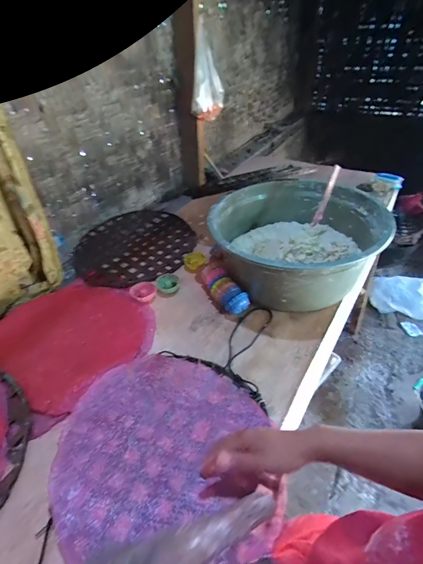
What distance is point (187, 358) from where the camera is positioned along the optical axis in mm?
634

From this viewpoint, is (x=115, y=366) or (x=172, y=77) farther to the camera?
(x=172, y=77)

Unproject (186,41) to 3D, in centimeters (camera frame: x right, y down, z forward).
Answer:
(-9.4, -88.9, 114.3)

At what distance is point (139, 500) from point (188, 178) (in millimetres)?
1304

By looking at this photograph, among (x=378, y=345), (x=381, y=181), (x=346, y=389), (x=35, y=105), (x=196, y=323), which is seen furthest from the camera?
(x=378, y=345)

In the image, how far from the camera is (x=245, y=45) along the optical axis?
1.592 metres

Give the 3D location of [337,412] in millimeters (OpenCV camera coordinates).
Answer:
(601, 624, 1477)

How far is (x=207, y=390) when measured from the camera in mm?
589

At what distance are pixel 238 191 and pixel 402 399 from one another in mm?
1309

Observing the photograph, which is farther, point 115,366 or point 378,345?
point 378,345

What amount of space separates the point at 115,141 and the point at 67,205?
297mm

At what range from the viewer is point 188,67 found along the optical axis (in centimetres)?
118.6

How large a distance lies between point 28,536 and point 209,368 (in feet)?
1.182

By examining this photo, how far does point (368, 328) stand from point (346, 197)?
48.61 inches

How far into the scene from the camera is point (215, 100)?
1248mm

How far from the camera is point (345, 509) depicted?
1191mm

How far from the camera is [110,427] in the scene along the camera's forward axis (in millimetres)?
538

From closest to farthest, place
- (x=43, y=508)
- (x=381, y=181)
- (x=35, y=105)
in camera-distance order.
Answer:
1. (x=43, y=508)
2. (x=35, y=105)
3. (x=381, y=181)

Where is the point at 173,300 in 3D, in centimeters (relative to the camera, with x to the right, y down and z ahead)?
(-9.8, 4.7, 79.6)

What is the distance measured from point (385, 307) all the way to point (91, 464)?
6.109ft

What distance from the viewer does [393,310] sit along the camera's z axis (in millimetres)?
1856

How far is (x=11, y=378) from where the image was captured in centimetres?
61.2

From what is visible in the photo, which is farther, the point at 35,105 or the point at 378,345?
the point at 378,345
